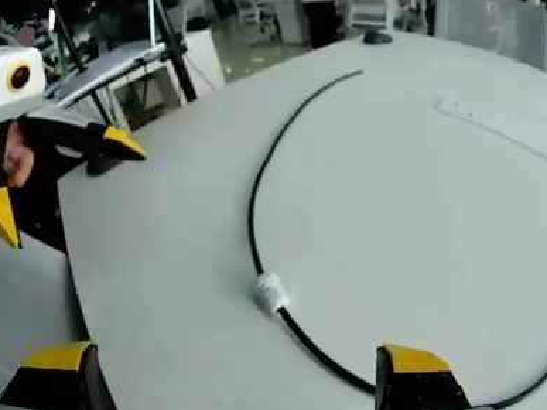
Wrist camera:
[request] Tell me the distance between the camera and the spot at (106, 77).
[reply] 48.4 cm
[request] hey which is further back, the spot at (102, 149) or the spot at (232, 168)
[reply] the spot at (232, 168)
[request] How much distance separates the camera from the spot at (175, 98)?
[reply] 193.1 cm
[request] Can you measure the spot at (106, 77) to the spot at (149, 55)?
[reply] 9.8 cm
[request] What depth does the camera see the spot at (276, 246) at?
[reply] 28.3 cm
